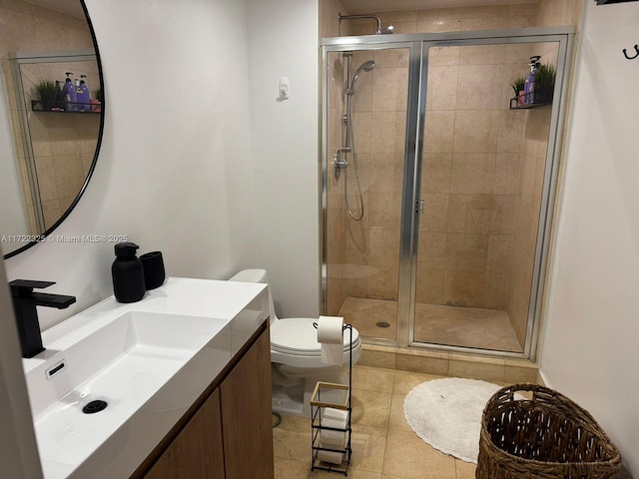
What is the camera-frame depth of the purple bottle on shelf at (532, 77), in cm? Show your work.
Edge pixels: (535, 55), (526, 105)
True span parallel to the image plane ≈ 30.0 cm
Apparent span = √((535 - 526)² + (105 - 55)²) = 51 px
Focal length ≈ 450 px
Distance = focal length · true span / apparent span = 450 · 30.0 / 51 = 264.7 cm
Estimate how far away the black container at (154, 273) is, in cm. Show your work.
Edge pixels: (150, 251), (157, 288)
True span parallel to the image plane ≈ 13.7 cm
Apparent span = √((157 - 150)² + (288 - 251)²) = 38 px
Distance = focal length · true span / apparent span = 450 · 13.7 / 38 = 162.2 cm
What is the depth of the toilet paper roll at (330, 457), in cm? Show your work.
Edge pixels: (317, 455), (343, 459)
True span parallel to the image plane ≈ 12.5 cm
Apparent span = √((343 - 317)² + (459 - 455)²) = 26 px
Distance = focal length · true span / apparent span = 450 · 12.5 / 26 = 216.3 cm
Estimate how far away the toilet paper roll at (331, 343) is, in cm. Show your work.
Edge pixels: (330, 316), (329, 364)
True span parallel to the image plane ≈ 22.7 cm
Apparent span = √((330 - 329)² + (364 - 316)²) = 48 px
Distance = focal length · true span / apparent span = 450 · 22.7 / 48 = 212.8 cm
